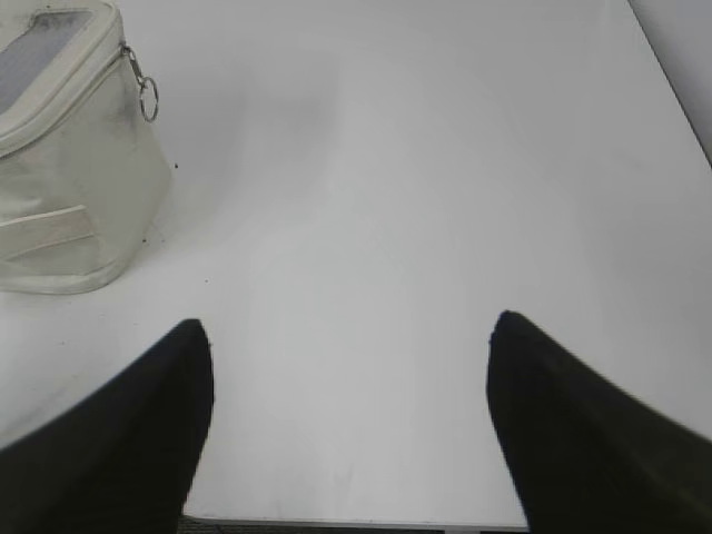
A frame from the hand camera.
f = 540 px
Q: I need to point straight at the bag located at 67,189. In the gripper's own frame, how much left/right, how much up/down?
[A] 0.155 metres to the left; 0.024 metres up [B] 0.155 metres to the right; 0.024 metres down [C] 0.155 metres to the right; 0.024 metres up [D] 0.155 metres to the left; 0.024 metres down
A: D
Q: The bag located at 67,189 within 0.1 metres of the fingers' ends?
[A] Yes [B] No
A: B
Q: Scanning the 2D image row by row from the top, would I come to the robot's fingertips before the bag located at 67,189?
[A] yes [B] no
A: B
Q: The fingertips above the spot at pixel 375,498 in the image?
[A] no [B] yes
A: B
